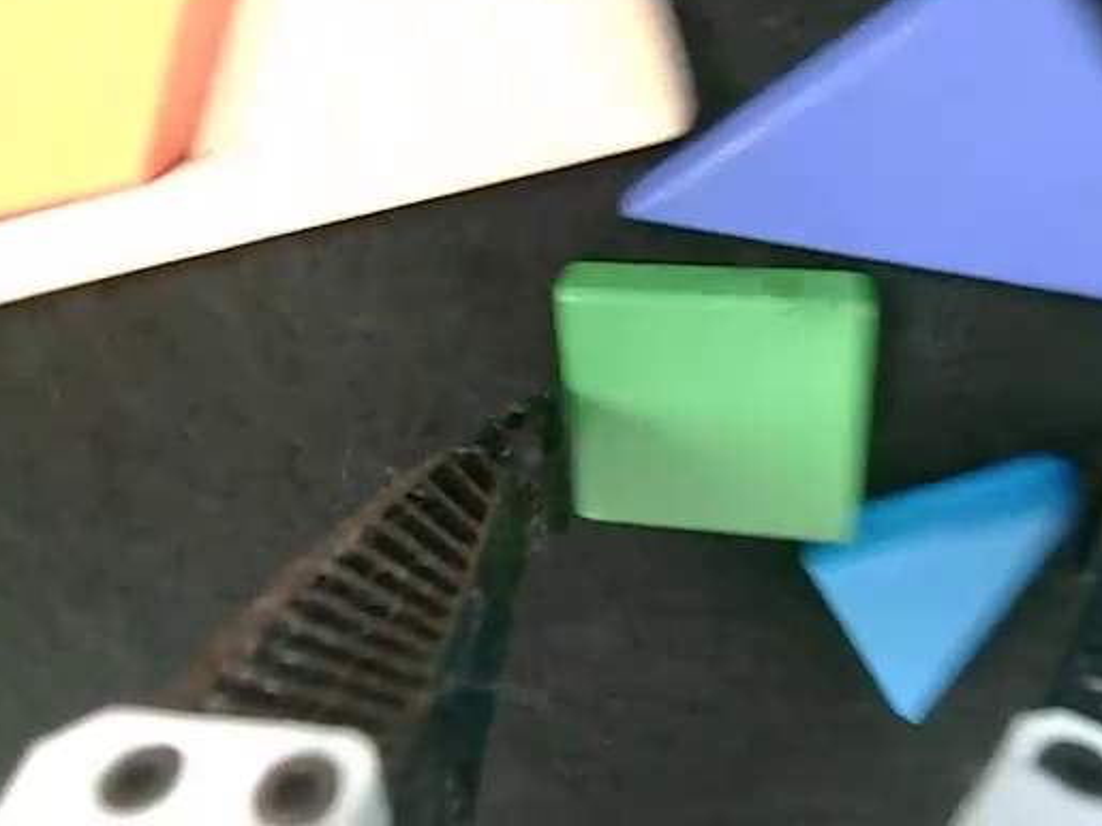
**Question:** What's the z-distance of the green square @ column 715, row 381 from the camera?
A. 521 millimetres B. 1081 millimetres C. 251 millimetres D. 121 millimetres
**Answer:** D.

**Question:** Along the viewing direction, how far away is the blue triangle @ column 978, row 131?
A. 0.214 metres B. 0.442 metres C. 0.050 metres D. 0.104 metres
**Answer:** D.

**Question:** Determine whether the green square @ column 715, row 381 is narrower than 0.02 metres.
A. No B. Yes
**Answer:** A.

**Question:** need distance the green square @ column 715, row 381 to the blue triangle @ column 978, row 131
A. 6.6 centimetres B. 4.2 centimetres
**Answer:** B.

